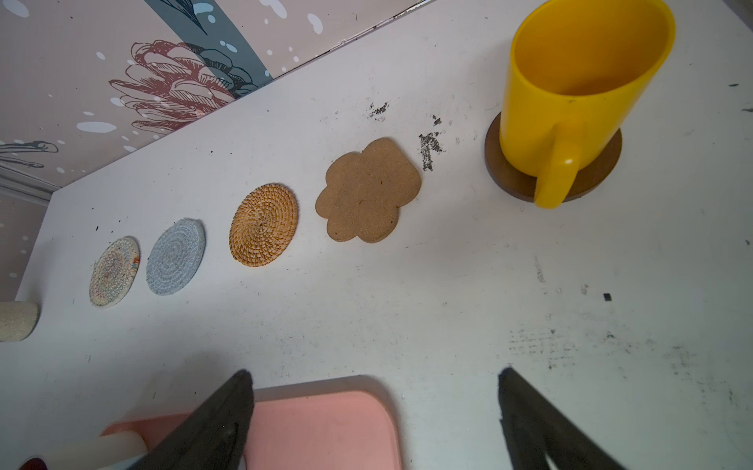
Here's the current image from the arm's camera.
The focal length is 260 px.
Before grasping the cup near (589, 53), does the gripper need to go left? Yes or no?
no
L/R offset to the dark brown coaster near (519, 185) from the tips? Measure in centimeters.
13.1 centimeters to the right, approximately.
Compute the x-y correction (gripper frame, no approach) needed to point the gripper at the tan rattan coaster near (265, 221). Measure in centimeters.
Shift 14.5 centimeters to the left and 5.4 centimeters down.
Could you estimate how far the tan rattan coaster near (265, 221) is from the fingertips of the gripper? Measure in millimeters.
Close to 295 millimeters.
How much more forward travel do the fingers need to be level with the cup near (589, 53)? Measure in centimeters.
The cup near (589, 53): 16.7 centimeters.
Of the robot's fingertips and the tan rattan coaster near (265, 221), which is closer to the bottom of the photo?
The robot's fingertips are nearer the bottom of the photo than the tan rattan coaster near (265, 221).
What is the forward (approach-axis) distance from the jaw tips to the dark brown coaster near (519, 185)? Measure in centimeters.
Still 17.4 centimeters.
